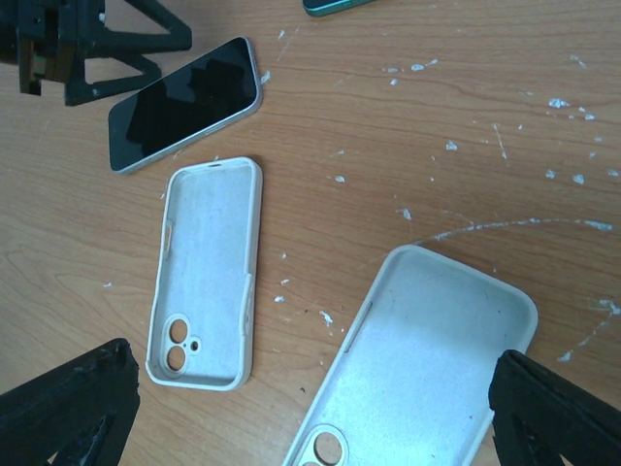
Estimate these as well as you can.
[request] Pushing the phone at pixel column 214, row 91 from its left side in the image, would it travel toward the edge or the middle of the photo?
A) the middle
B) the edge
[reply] A
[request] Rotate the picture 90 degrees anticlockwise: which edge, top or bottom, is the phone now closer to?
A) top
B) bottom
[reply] B
